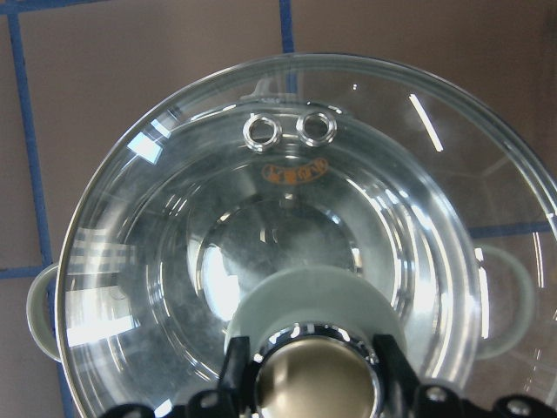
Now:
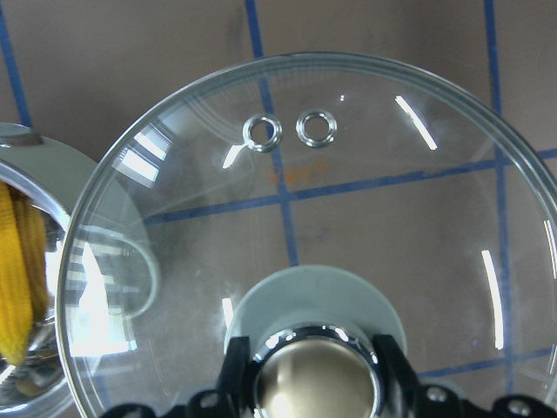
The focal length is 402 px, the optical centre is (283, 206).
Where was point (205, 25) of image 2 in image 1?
[535, 16]
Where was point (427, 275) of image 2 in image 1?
out of view
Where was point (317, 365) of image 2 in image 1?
moved
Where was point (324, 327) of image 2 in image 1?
moved
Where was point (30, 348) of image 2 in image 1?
hidden
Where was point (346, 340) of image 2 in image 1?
moved
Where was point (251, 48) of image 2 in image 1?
out of view
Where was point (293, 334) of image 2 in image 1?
moved
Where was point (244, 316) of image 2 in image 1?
moved
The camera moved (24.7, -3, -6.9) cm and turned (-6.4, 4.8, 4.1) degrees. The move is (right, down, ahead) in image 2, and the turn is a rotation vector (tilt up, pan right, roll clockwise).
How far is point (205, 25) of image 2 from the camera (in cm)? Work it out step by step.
Same point in image 1: (535, 16)
Lens distortion: small
With the camera's turn undone = (535, 16) rotated by (6.4, -4.8, -4.1) degrees = (489, -49)
Shift in x = 489 - 205 = 284 px
Pixels from centre = 489 - 283 = 206 px
Depth = (focal length * move right - pixels from centre * move ahead) / shift = (402 * 24.7 - 206 * (-6.9)) / 284 = (9929.4 - (-1421.4)) / 284 = 11350.8 / 284 = 40.0 cm
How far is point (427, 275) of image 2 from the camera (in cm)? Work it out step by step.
Same point in image 1: out of view, so can't triangulate
Estimated depth ~ 43.7 cm
